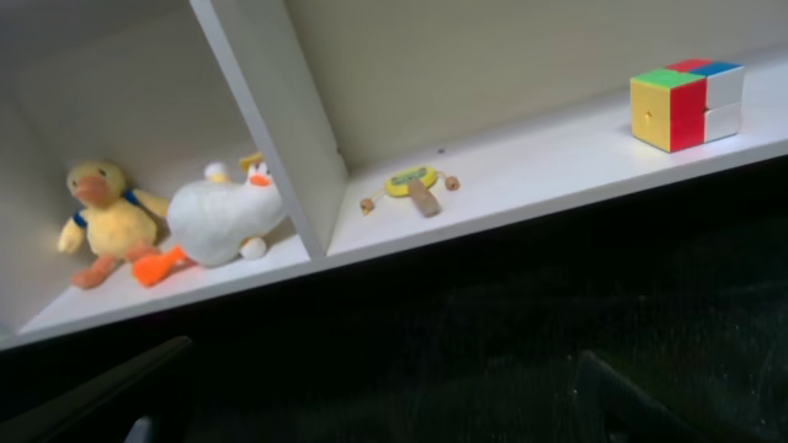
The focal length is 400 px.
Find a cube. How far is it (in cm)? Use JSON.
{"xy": [683, 105], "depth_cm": 28.2}
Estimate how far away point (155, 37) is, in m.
0.399
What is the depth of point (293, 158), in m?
0.310
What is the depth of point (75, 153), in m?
0.451
